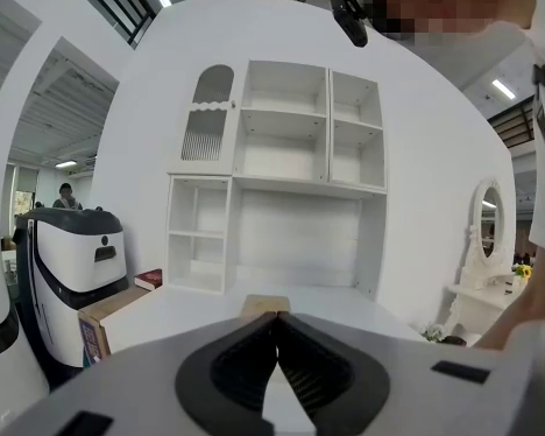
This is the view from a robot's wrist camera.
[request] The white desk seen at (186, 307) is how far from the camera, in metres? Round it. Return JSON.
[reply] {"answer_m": 0.55}
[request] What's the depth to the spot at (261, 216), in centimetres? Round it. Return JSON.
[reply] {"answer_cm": 100}
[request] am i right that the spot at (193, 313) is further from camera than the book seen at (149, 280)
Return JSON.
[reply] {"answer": false}
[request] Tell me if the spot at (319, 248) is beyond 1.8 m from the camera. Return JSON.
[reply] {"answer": false}
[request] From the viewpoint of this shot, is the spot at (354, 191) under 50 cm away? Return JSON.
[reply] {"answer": false}
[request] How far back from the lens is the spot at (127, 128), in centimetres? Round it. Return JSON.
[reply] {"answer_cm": 111}
